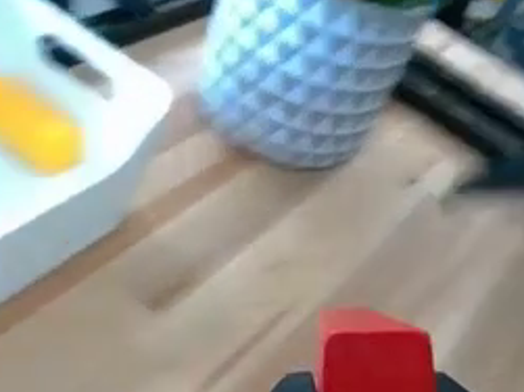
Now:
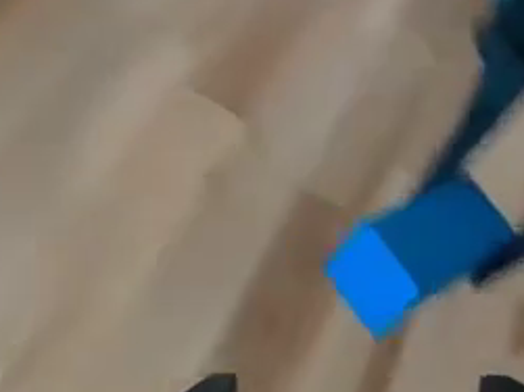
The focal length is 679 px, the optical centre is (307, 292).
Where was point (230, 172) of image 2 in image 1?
out of view
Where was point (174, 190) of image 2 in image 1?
out of view
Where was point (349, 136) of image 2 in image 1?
out of view
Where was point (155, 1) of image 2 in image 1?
[175, 331]
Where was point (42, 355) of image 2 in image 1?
out of view
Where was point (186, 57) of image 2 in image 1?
out of view
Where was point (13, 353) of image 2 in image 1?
out of view
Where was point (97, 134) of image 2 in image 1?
out of view
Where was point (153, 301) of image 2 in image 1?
out of view
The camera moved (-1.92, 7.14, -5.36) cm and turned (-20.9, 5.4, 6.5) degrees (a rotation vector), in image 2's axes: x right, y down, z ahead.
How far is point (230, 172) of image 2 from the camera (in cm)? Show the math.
Match in image 1: out of view, so can't triangulate
Estimated depth ≈ 36.3 cm
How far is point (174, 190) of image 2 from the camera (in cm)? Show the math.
Match in image 1: out of view, so can't triangulate
Estimated depth ≈ 34.8 cm
